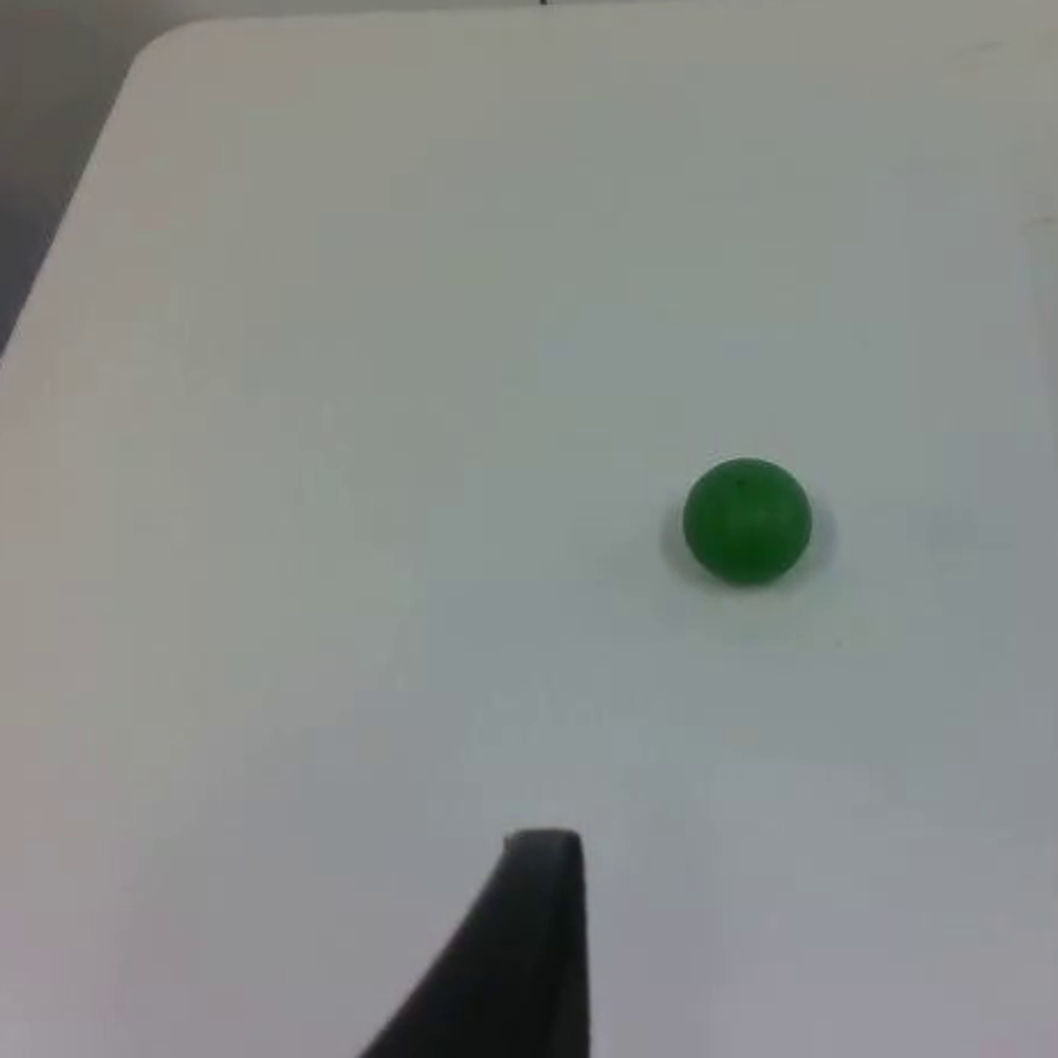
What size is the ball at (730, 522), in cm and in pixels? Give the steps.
True size ≈ 4.5 cm
Opposite edges: (681, 522), (813, 522)
Size in pixels = 813 - 681 = 132 px
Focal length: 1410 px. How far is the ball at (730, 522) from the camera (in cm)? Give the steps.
Depth = focal length * true size / size in pixels = 1410 * 4.5 / 132 = 48.1 cm
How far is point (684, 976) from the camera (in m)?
0.403
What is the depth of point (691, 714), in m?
0.460
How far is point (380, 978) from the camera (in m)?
0.407
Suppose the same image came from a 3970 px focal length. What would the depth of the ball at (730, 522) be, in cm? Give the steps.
Depth = focal length * true size / size in pixels = 3970 * 4.5 / 132 = 135.3 cm
